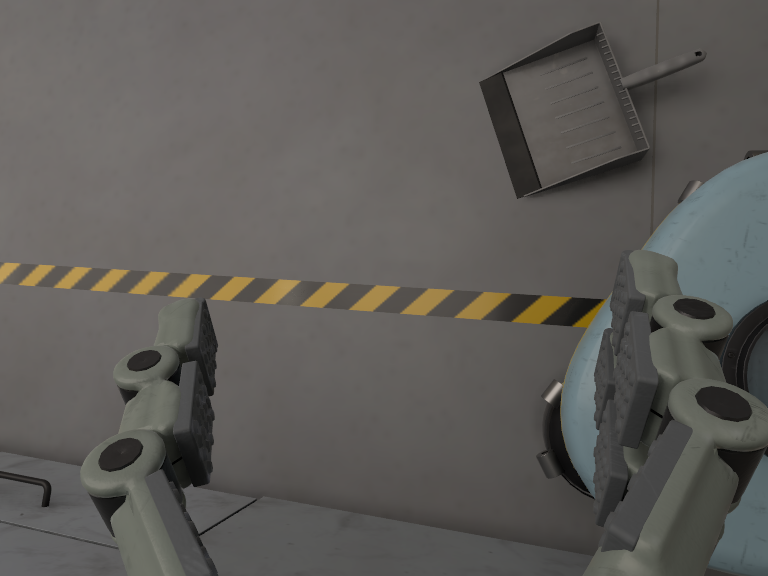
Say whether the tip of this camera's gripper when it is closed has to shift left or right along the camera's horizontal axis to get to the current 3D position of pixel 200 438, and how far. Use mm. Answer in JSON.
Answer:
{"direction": "left", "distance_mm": 46}

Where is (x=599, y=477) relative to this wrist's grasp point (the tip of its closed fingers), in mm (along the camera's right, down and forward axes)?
(43, 34, -37)

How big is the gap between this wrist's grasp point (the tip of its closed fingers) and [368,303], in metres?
0.757

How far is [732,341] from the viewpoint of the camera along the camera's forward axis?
1.716ft

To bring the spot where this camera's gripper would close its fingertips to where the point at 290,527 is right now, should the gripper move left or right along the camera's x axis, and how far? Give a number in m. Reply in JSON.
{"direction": "left", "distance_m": 0.138}

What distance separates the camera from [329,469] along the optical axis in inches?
34.57

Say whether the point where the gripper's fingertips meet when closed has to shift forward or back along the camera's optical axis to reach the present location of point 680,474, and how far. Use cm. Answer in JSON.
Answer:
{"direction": "back", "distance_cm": 7.7}

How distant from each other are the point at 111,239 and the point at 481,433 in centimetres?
88.2

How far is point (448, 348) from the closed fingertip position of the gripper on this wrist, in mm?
726

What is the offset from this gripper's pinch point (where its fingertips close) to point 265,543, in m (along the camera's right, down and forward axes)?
(-0.159, 0.320, 0.470)

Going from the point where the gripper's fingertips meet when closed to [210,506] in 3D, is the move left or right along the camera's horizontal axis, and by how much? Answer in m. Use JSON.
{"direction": "left", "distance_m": 0.269}

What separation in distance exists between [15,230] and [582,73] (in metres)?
1.278

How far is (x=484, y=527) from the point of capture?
804 millimetres

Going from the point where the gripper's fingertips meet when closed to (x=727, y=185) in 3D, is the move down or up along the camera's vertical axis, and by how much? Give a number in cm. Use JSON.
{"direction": "up", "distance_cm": 12.8}

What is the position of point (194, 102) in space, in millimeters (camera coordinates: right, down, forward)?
(-418, -409, 1053)

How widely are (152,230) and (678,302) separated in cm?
109.7

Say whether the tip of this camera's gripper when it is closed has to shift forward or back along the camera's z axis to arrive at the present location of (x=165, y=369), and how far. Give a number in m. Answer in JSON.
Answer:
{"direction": "back", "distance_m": 0.031}

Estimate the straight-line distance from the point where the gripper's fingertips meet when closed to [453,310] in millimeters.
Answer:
728

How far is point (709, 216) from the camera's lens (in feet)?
1.808

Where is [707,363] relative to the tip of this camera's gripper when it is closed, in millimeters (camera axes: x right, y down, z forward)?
(56, 5, -53)
